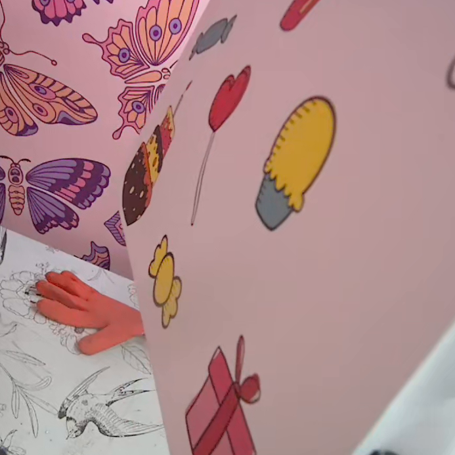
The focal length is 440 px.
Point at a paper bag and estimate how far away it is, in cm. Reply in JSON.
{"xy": [320, 132], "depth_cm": 10.3}
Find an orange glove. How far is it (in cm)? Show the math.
Pixel: (75, 305)
Edges: (36, 289), (125, 340)
Apparent size = √((125 − 36)² + (340 − 289)²) = 103 px
True size ≈ 14.6 cm
Depth = focal length × true size / apparent size = 440 × 14.6 / 103 = 62.4 cm
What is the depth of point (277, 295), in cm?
10.1
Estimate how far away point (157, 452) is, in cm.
51.0
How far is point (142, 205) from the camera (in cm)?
19.8
